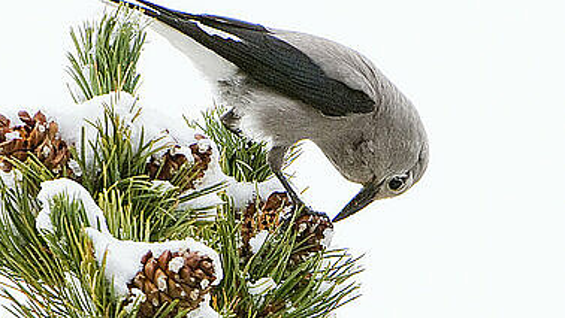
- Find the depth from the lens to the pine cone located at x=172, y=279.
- I'd say 1.14 metres.
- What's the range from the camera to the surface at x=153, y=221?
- Its depth is about 1.27 metres.
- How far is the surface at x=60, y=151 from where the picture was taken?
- About 1.26 metres.
